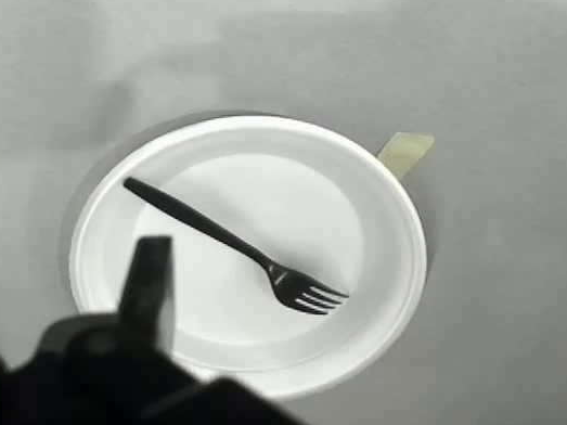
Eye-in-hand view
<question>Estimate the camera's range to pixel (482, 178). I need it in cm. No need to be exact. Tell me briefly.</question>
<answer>It's about 51 centimeters away.</answer>
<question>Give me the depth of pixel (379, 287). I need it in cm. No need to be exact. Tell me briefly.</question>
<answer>Looks like 53 centimeters.</answer>
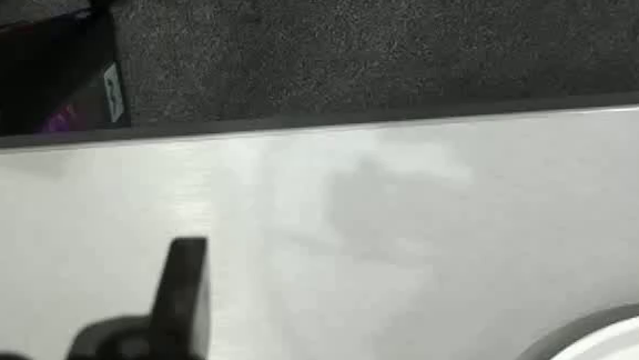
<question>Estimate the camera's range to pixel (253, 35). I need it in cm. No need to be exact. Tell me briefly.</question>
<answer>It's about 127 centimeters away.</answer>
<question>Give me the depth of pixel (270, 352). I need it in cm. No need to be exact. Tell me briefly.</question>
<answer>Looks like 56 centimeters.</answer>
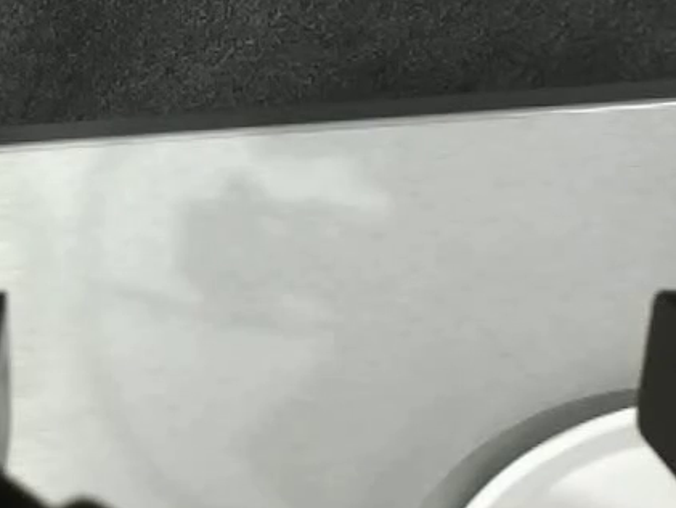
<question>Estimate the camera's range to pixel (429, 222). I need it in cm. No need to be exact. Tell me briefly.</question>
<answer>It's about 52 centimeters away.</answer>
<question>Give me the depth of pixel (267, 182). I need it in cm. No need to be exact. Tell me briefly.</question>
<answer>Looks like 51 centimeters.</answer>
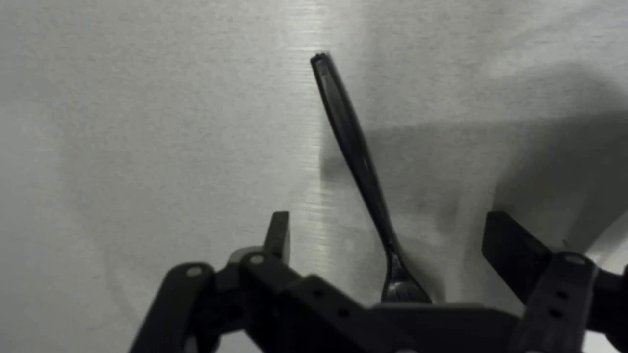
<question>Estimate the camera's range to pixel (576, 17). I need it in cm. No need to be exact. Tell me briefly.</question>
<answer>It's about 14 centimeters away.</answer>
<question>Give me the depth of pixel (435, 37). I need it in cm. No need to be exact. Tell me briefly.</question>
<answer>Looks like 15 centimeters.</answer>
